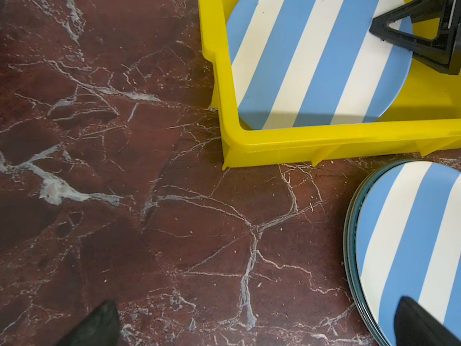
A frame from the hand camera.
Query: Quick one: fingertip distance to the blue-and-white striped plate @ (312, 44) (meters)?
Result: 0.262 m
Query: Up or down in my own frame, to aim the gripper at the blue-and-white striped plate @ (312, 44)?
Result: up
